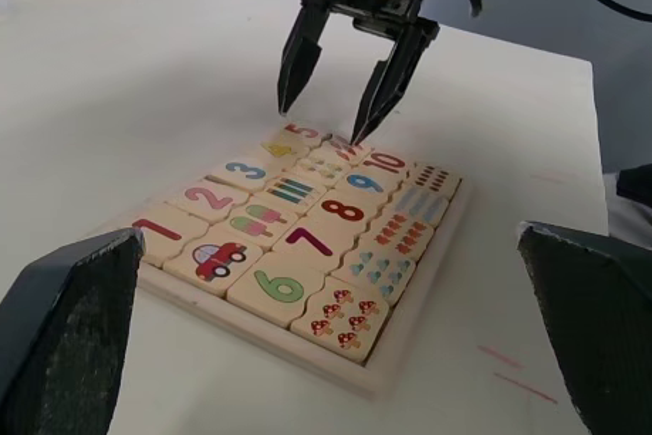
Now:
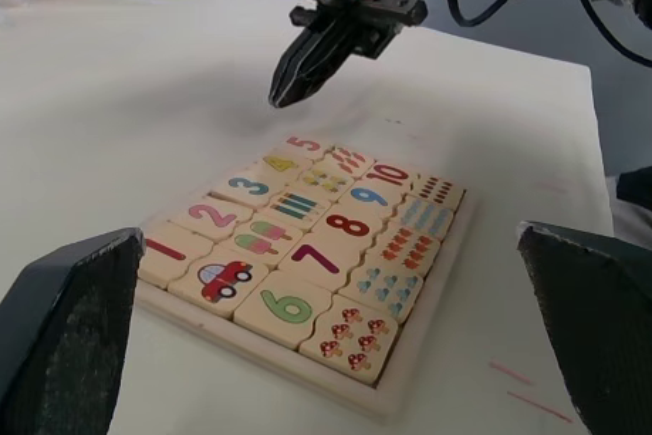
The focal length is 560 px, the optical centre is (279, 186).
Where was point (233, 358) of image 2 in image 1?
[225, 335]
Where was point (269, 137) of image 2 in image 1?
[267, 123]
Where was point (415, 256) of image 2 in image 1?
[408, 241]
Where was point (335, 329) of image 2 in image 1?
[327, 308]
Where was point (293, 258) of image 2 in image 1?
[287, 240]
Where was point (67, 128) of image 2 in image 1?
[67, 111]
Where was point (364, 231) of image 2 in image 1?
[358, 216]
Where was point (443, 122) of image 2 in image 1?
[442, 113]
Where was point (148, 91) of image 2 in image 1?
[148, 77]
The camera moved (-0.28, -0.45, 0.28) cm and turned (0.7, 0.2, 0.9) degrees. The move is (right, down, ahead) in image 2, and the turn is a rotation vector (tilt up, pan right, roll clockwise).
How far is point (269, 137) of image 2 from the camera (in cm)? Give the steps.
In image 1: (267, 123)
Lens distortion: small
Corrected for the turn = (267, 123) rotated by (-0.7, -0.2, -0.9) degrees = (264, 130)
Parallax in y = 130 - 137 = -7 px, too small to triangulate
Estimated depth ~ 36.6 cm
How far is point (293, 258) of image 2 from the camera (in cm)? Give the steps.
In image 1: (287, 240)
Lens distortion: small
Corrected for the turn = (287, 240) rotated by (-0.7, -0.2, -0.9) degrees = (286, 247)
Parallax in y = 247 - 258 = -11 px
Pixels from centre = 247 - 186 = 61 px
Depth = (focal length * move down - pixels from centre * move ahead) / parallax = (560 * (-0.45) - 61 * 0.28) / (-11) = (-252 - 17.08) / (-11) = -269.08 / (-11) = 24.5 cm
